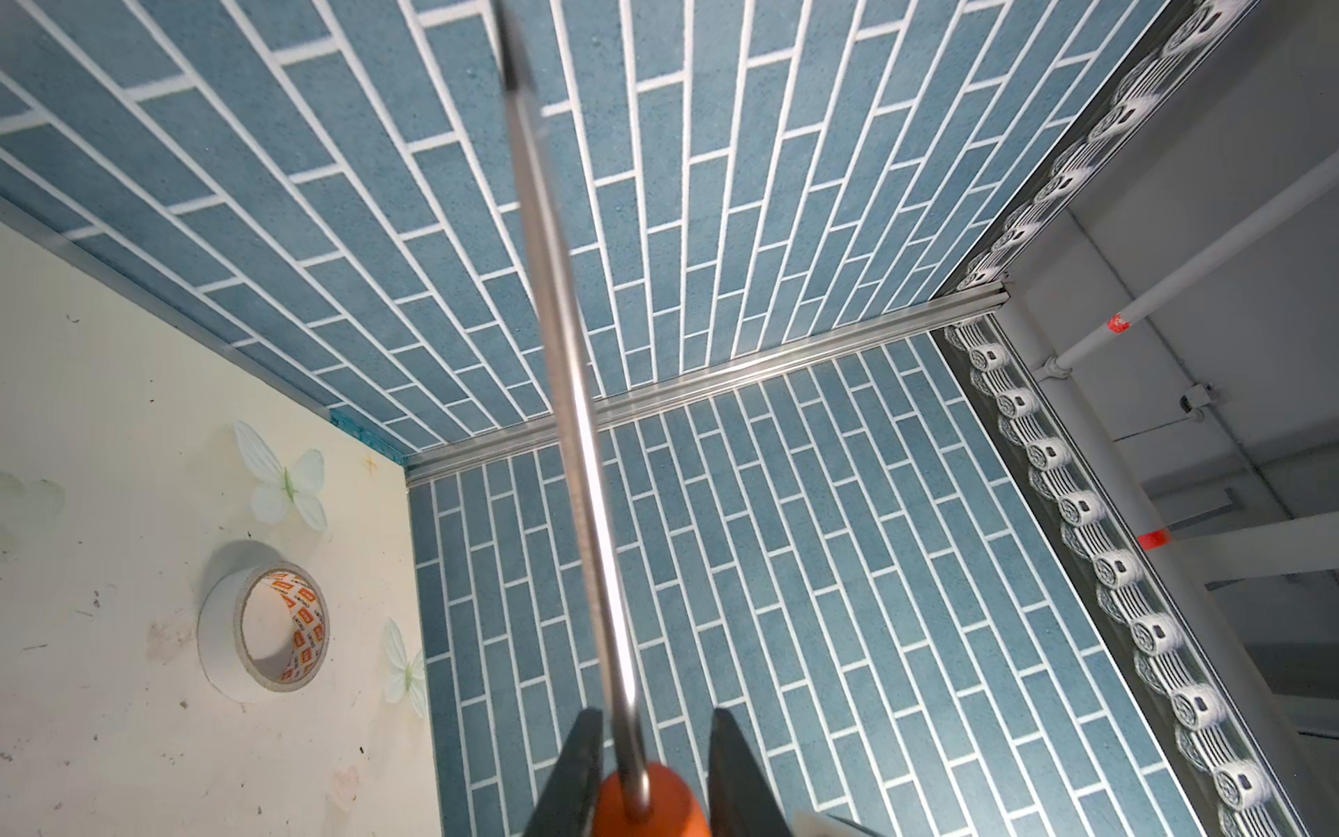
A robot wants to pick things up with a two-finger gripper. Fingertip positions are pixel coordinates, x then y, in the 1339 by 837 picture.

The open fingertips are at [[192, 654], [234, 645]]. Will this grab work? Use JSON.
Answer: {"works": true}

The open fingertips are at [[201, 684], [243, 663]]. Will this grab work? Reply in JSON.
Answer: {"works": true}

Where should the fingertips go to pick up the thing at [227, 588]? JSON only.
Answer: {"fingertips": [[268, 667], [277, 713]]}

